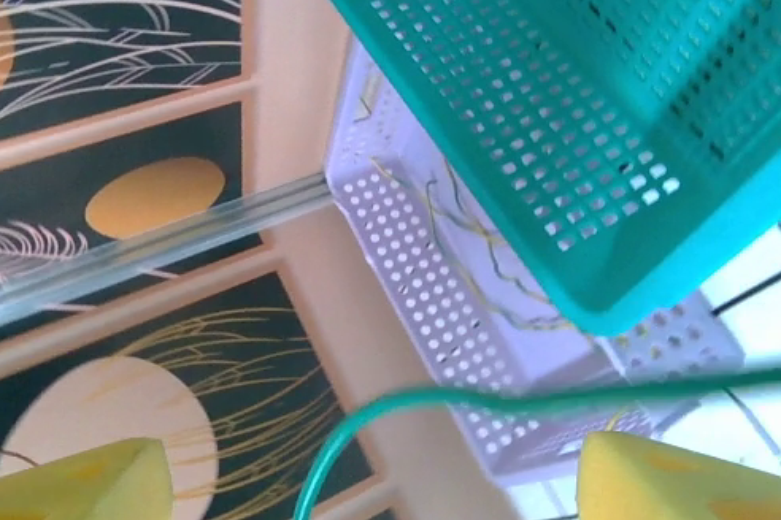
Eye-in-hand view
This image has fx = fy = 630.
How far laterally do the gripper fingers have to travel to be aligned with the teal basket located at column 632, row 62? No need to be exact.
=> right: 6 inches
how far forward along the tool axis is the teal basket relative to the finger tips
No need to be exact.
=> about 11 inches
